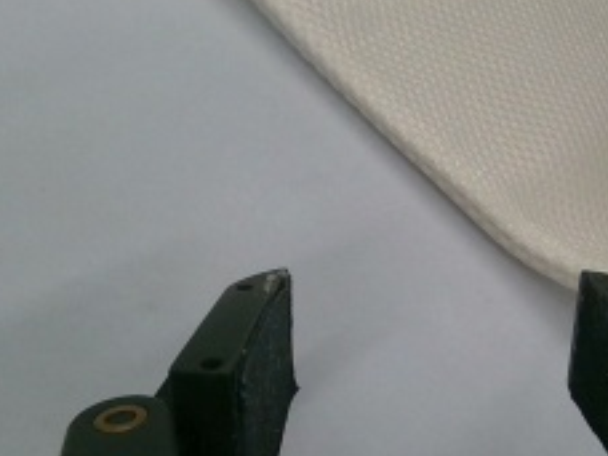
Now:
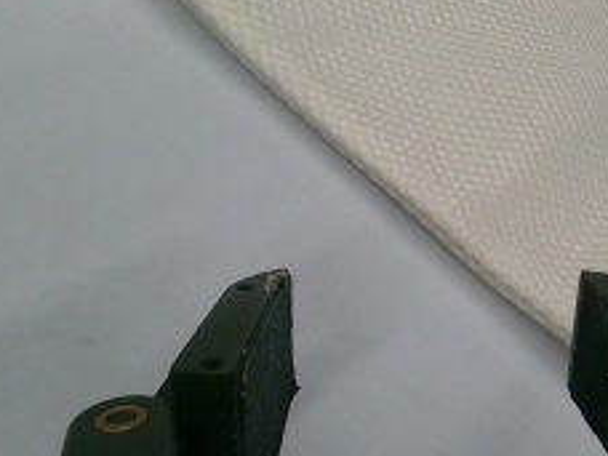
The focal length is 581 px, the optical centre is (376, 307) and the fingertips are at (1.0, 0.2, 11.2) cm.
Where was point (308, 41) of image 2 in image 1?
[350, 24]
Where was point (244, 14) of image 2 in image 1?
out of view
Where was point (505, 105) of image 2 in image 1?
[533, 97]
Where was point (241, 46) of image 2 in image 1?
[288, 24]
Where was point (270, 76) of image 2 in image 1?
[315, 53]
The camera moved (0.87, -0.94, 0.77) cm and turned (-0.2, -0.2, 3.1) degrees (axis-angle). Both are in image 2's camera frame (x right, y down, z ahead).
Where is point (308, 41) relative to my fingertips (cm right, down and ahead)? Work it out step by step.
Same point in image 1: (350, 24)
Lens distortion: small
Without the rotation = (350, 24) rotated by (0.2, 0.2, -3.1) degrees = (337, 23)
Disparity in x = 337 − 308 = 29 px
Pixels from centre = 337 − 376 = -39 px
Depth = (focal length × move right − pixels from centre × move ahead) ÷ disparity = (581 × 0.87 − (-39) × 0.77) ÷ 29 = (505.47 − (-30.03)) ÷ 29 = 535.5 ÷ 29 = 18.5 cm
Right of the camera = (x − centre x) × depth ÷ focal length = (308 − 376) × 18.5 ÷ 581 = -2.2 cm
Down from the camera = (y − centre y) × depth ÷ focal length = (41 − 307) × 18.5 ÷ 581 = -8.5 cm
From the fingertips = (right, down, depth) − fingertips = (-2.2, -8.5, 18.5) − (1.0, 0.2, 11.2) = (-3.2, -8.7, 7.3) cm
Would the fingertips close on that exact spot? no
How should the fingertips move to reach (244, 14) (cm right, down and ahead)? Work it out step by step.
Same point in image 1: out of view, so can't triangulate
Depth ≈ 17.2 cm
Right of the camera = (x − centre x) × depth ÷ focal length = (244 − 376) × 17.2 ÷ 581 = -3.9 cm
Down from the camera = (y − centre y) × depth ÷ focal length = (14 − 307) × 17.2 ÷ 581 = -8.7 cm
From the fingertips = (right, down, depth) − fingertips = (-3.9, -8.7, 17.2) − (1.0, 0.2, 11.2) = (-4.9, -8.9, 6.0) cm
Would the fingertips close on that exact spot? no
